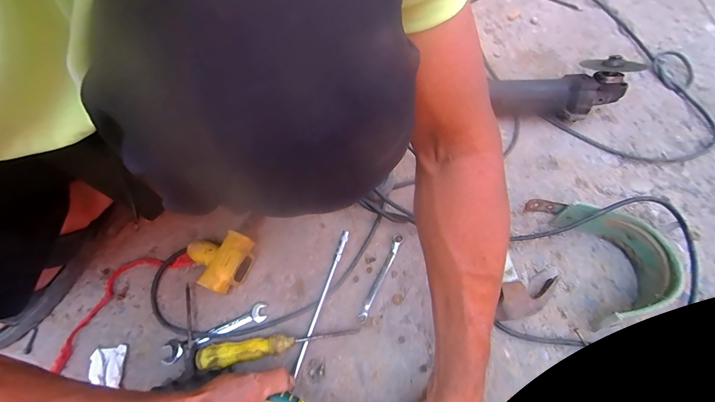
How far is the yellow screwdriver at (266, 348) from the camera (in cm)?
40.0
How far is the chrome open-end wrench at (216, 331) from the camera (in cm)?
41.9
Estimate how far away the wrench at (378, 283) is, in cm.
45.4
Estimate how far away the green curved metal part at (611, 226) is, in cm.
43.3
